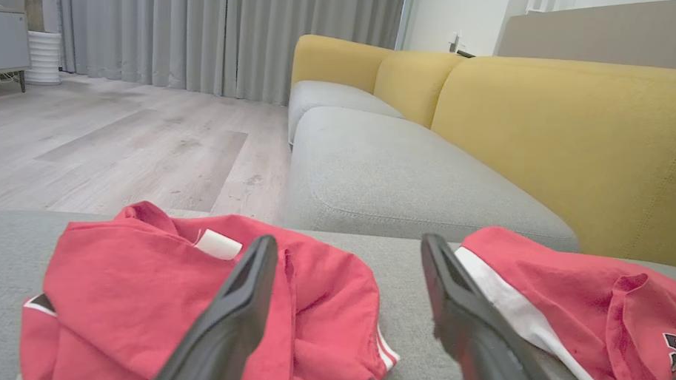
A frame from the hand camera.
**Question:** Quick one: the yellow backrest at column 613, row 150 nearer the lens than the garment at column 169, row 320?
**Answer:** No.

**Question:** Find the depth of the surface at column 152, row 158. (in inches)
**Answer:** 62.8in.

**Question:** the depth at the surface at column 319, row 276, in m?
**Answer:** 0.265m.

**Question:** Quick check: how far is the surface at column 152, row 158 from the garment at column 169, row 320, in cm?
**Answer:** 158.9cm.

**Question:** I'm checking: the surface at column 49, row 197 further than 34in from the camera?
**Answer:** Yes.

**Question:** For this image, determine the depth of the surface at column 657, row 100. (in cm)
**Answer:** 66.8cm.

